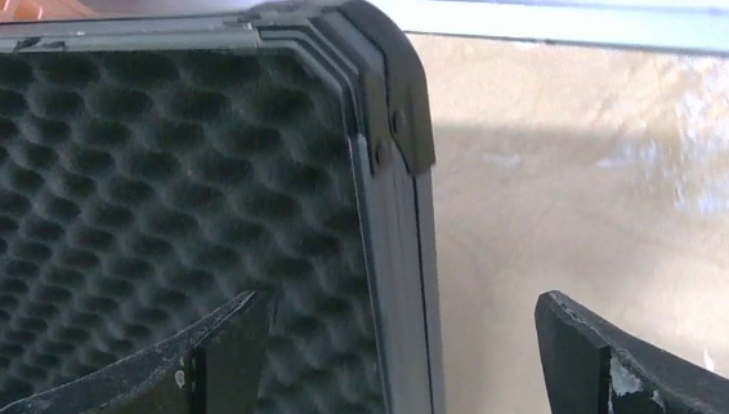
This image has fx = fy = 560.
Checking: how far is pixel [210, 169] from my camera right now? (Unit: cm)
The camera is 18.4 cm from pixel [210, 169].
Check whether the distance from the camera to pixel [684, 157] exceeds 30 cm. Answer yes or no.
No
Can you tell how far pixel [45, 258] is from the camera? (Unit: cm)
Approximately 26.3 cm.
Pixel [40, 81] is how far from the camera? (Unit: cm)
Its depth is about 19.8 cm.
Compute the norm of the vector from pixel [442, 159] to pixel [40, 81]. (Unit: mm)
It comes to 190 mm.
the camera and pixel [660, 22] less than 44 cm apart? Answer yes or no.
Yes
